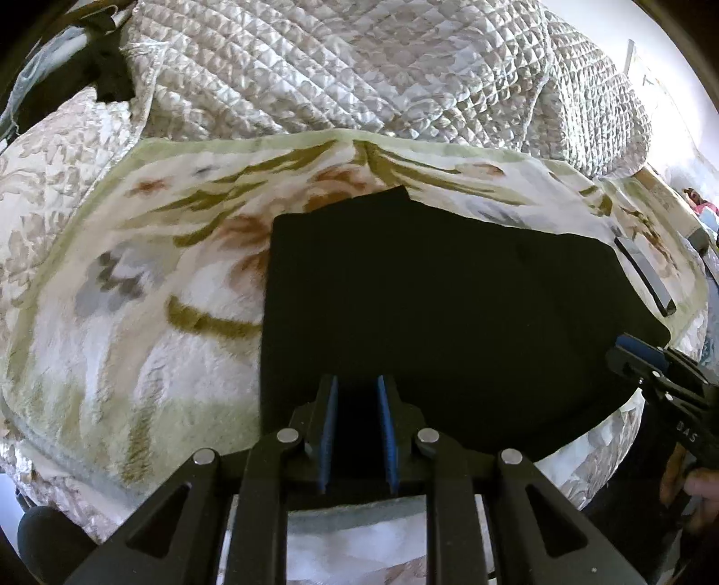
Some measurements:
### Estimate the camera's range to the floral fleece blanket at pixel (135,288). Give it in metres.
The floral fleece blanket at pixel (135,288) sits about 0.161 metres away.

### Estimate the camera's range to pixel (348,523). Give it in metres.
Pixel (348,523) sits about 0.106 metres away.

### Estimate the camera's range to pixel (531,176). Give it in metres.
Pixel (531,176) sits about 0.371 metres away.

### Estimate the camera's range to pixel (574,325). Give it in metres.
Pixel (574,325) sits about 0.166 metres away.

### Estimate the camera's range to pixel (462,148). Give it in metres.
Pixel (462,148) sits about 0.416 metres away.

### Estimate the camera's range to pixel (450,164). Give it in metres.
Pixel (450,164) sits about 0.367 metres away.

